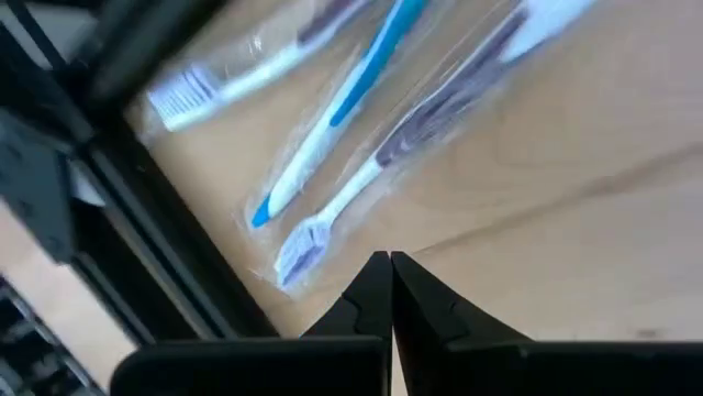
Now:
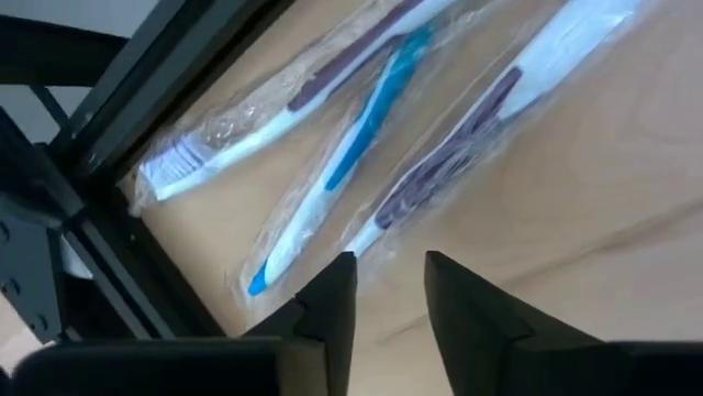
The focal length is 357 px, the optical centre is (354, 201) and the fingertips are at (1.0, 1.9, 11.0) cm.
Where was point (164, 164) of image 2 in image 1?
[173, 94]
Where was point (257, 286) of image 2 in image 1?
[260, 218]
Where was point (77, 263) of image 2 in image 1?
[87, 189]
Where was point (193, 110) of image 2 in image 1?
[198, 41]
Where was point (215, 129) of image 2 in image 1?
[225, 59]
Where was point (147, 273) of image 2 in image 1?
[156, 202]
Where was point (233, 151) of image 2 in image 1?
[242, 83]
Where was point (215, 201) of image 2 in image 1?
[223, 135]
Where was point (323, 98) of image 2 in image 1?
[333, 32]
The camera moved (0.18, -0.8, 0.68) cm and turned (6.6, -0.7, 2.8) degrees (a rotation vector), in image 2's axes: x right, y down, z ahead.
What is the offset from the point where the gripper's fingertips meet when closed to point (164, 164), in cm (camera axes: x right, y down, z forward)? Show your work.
In image 1: (173, 94)
Lens distortion: small
Corrected for the turn = (173, 94) rotated by (-6.6, 0.7, -2.8) degrees = (179, 146)
Shift in y = 146 - 164 = -18 px
Pixels from centre = 146 - 201 = -55 px
Depth = (focal length * move down - pixels from centre * move ahead) / shift = (357 * (-0.8) - (-55) * 0.68) / (-18) = (-285.6 - (-37.4)) / (-18) = -248.2 / (-18) = 13.8 cm
Right of the camera = (x - centre x) * depth / focal length = (164 - 354) * 13.8 / 357 = -7.3 cm
Down from the camera = (y - centre y) * depth / focal length = (164 - 201) * 13.8 / 357 = -1.4 cm
Offset = (right, down, depth) - fingertips = (-7.3, -1.4, 13.8) - (1.0, 1.9, 11.0) = (-8.3, -3.3, 2.8) cm
Between the fingers? no
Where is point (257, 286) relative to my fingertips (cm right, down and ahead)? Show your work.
In image 1: (260, 218)
Lens distortion: small
Corrected for the turn = (260, 218) rotated by (-6.6, 0.7, -2.8) degrees = (265, 264)
Shift in y = 264 - 286 = -22 px
Pixels from centre = 264 - 201 = 63 px
Depth = (focal length * move down - pixels from centre * move ahead) / shift = (357 * (-0.8) - 63 * 0.68) / (-22) = (-285.6 - 42.84) / (-22) = -328.44 / (-22) = 14.9 cm
Right of the camera = (x - centre x) * depth / focal length = (257 - 354) * 14.9 / 357 = -4.0 cm
Down from the camera = (y - centre y) * depth / focal length = (286 - 201) * 14.9 / 357 = 3.5 cm
Offset = (right, down, depth) - fingertips = (-4.0, 3.5, 14.9) - (1.0, 1.9, 11.0) = (-5.0, 1.6, 3.9) cm
Between the fingers? no
